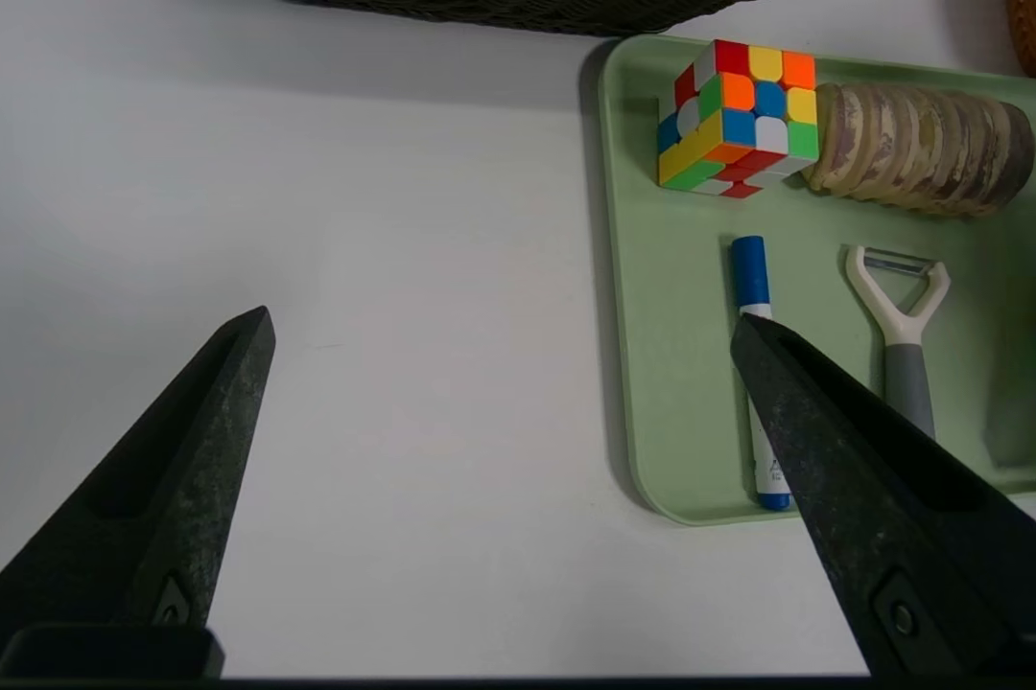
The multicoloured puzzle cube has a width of 7.6 centimeters.
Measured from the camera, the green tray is 37.4 centimeters away.
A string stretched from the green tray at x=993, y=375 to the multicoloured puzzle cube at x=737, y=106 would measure 24.8 centimeters.
